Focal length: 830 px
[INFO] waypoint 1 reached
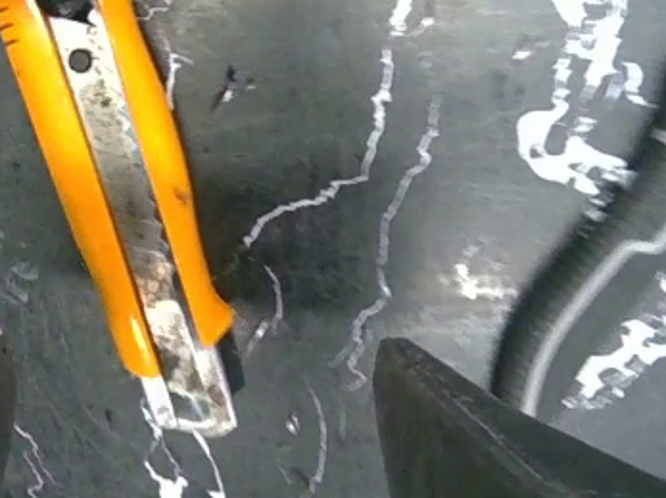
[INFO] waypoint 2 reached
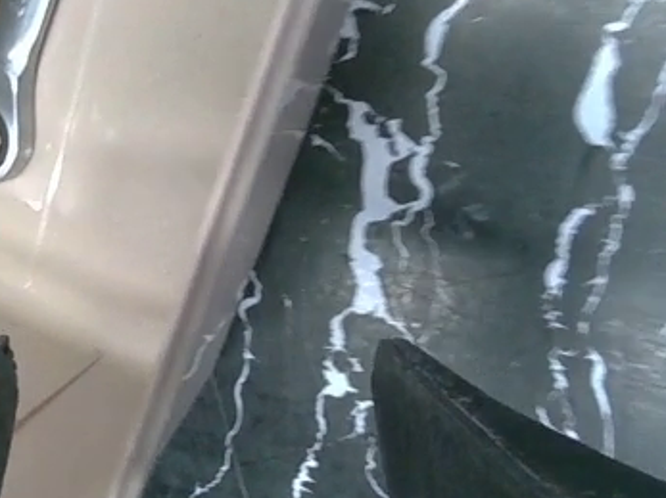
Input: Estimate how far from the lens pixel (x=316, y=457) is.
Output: ~26.8 centimeters
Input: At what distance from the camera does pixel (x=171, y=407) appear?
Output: ~15.1 centimeters
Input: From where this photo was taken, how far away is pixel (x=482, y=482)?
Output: ~9.4 centimeters
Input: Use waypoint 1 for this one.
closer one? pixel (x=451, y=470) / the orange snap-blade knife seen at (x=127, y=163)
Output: Pixel (x=451, y=470)
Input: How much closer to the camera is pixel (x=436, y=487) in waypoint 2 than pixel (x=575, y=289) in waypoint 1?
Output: 8.6 centimeters
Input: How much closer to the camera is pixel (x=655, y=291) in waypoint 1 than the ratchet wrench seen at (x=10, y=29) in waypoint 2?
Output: 3.4 centimeters
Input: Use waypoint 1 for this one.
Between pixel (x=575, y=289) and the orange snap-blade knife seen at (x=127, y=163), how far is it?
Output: ~10.4 centimeters
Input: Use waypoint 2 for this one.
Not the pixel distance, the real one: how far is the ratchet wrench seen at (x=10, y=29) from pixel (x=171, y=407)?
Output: ~14.9 centimeters
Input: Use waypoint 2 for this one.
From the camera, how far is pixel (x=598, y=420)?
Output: ~24.7 centimeters
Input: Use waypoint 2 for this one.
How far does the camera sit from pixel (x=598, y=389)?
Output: ~24.5 centimeters
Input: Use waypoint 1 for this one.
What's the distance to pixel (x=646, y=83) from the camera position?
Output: ~19.4 centimeters
